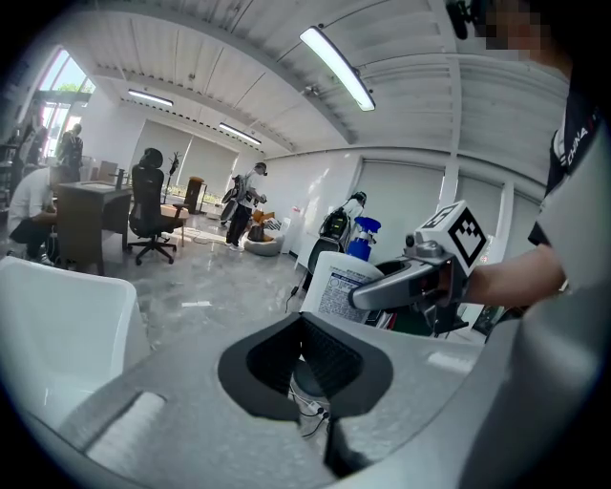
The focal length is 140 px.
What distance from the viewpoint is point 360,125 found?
2044 millimetres

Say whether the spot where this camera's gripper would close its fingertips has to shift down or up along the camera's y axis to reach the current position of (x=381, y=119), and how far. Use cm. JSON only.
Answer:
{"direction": "up", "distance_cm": 203.0}

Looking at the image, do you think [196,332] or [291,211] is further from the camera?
[291,211]

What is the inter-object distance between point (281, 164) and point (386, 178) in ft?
11.009

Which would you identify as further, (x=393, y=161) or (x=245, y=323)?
(x=393, y=161)

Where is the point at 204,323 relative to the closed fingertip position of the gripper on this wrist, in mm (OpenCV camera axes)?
(-764, 570, 797)

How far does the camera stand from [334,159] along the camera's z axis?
2.970 meters

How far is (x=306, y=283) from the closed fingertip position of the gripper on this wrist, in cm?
205.9

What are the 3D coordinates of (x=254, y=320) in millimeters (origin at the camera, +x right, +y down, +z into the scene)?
(-428, 693, 1163)

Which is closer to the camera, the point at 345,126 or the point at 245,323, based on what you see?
the point at 245,323

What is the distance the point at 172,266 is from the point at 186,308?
70.8 centimetres

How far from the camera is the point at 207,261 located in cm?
178.4

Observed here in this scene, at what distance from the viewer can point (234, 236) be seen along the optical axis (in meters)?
2.573

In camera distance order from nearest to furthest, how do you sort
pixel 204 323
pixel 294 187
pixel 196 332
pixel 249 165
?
1. pixel 196 332
2. pixel 204 323
3. pixel 294 187
4. pixel 249 165

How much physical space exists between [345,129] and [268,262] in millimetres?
2929

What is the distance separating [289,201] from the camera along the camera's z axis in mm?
3887

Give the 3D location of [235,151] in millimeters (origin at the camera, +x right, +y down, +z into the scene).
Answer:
(-2468, -3390, 4507)

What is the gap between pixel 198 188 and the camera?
3.789 m

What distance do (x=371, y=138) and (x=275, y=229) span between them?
290.2 centimetres

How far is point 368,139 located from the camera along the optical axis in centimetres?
230.7

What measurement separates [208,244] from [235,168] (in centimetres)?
364.5

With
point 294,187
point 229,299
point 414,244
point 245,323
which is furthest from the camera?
point 294,187

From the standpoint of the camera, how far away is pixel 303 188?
11.732ft

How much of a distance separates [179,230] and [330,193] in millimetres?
3202

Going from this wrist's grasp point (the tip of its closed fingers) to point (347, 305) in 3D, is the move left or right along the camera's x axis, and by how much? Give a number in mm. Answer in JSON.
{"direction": "right", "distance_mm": 43}

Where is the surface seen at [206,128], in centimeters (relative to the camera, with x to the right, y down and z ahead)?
(-313.0, -376.4, 344.4)

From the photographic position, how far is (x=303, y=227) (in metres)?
3.422
